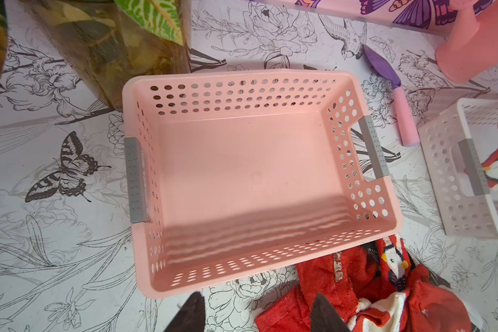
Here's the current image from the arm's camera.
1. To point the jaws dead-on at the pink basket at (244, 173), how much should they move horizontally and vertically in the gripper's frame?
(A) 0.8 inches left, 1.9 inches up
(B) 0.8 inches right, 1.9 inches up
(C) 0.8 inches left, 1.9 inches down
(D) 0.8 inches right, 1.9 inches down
C
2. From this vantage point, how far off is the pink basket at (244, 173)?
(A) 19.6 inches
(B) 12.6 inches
B
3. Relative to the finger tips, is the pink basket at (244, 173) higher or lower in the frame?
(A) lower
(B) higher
B
